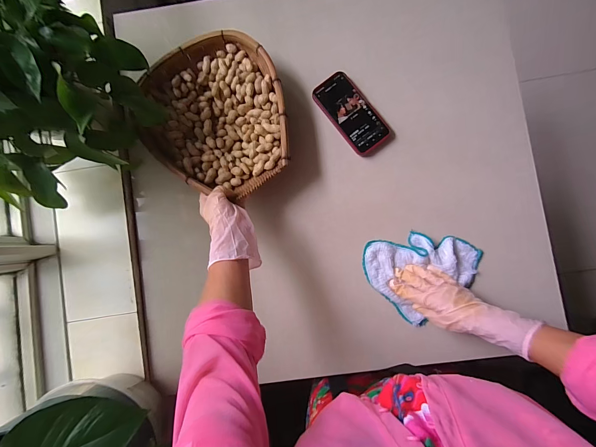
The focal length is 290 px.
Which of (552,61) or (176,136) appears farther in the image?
(552,61)

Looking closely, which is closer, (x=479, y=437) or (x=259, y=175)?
(x=479, y=437)

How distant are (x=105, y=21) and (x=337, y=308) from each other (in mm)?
777

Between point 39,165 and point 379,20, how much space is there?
2.212 ft

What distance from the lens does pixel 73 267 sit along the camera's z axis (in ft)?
1.96

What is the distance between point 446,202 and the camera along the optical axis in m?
0.59

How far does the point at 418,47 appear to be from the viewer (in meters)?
0.60

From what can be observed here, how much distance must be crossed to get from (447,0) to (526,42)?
56.24 inches

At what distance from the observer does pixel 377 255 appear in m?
0.56

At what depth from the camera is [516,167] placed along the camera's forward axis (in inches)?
22.29

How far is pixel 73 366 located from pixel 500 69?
102.3 centimetres

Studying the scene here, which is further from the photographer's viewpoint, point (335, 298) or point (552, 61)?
point (552, 61)

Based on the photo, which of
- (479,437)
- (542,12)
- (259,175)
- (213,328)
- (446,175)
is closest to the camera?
(479,437)

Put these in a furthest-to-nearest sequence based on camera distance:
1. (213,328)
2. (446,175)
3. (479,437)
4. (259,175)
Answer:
(446,175), (259,175), (213,328), (479,437)

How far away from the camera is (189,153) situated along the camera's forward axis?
554 millimetres

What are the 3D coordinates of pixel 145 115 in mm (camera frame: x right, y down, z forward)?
(-239, -170, 457)

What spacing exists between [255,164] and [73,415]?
0.42 m

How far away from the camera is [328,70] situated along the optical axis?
0.61m

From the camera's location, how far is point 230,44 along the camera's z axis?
1.863ft

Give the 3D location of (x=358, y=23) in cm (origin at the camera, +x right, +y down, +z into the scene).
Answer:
(12.8, -42.5, 62.0)

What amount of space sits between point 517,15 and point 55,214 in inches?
85.37

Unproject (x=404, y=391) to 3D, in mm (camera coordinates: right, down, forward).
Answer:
(114, 179, 311)

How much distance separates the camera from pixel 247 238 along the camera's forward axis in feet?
1.48
